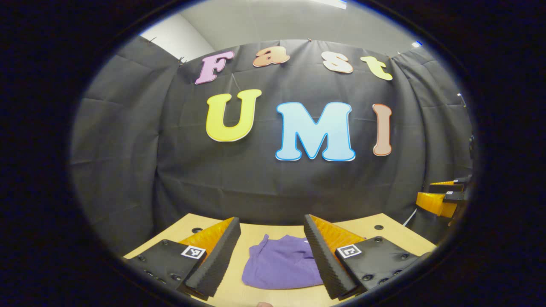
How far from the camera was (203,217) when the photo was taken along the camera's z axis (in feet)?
2.137

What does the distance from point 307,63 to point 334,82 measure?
0.243 metres

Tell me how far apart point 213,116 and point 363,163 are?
0.935 meters

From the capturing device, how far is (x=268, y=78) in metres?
0.735

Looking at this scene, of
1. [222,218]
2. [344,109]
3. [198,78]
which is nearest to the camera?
[344,109]

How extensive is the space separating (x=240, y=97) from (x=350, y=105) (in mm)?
650

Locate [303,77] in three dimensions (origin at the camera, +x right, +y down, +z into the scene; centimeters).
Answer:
(18.9, -54.2, 68.7)

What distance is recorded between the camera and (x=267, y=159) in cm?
68.8

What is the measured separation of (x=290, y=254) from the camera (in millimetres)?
391

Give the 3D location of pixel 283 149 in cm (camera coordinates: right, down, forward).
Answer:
(5.7, -3.8, 67.0)

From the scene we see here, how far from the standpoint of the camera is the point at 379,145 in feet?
1.917

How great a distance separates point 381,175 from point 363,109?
1.443 feet

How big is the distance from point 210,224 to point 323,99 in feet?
3.264

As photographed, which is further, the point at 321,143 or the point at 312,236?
the point at 321,143

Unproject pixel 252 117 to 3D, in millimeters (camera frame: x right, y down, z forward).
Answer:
(-110, -249, 728)

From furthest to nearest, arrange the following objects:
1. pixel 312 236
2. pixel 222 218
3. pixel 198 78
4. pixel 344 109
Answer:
pixel 198 78 → pixel 222 218 → pixel 344 109 → pixel 312 236

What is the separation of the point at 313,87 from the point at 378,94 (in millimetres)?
441

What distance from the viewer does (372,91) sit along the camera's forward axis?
0.586 metres

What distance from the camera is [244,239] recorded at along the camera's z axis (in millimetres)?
498

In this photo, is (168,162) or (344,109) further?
(168,162)

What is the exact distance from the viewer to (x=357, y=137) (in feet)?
1.981

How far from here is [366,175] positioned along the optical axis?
1.991 feet

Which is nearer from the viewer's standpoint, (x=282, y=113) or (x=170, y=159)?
(x=282, y=113)
